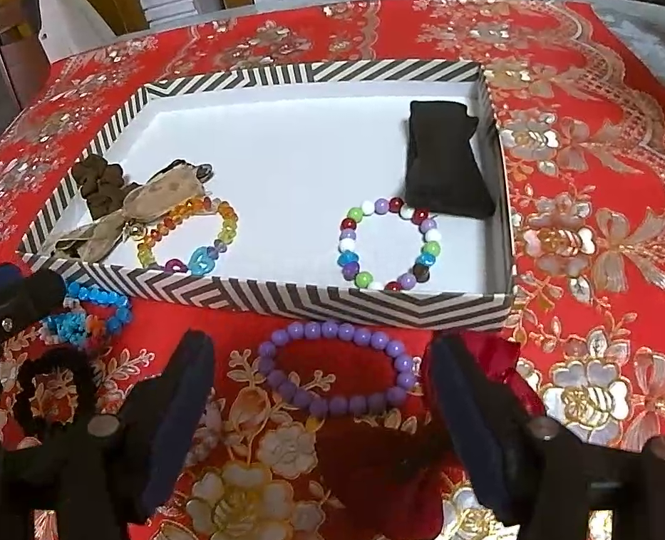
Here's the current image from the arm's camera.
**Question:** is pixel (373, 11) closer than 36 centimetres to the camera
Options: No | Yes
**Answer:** No

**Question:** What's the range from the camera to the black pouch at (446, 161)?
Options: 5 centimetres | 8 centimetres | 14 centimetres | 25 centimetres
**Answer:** 25 centimetres

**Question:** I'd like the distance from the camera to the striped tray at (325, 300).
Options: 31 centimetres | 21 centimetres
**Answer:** 21 centimetres

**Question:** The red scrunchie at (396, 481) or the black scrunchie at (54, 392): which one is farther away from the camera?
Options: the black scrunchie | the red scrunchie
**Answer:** the black scrunchie

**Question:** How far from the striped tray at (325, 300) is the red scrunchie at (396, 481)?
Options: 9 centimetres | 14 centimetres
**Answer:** 9 centimetres

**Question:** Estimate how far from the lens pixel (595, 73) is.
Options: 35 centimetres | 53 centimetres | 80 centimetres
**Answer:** 35 centimetres

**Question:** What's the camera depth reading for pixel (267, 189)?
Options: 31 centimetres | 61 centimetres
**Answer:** 31 centimetres

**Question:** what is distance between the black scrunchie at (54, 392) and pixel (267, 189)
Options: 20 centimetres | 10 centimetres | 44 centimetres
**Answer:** 20 centimetres

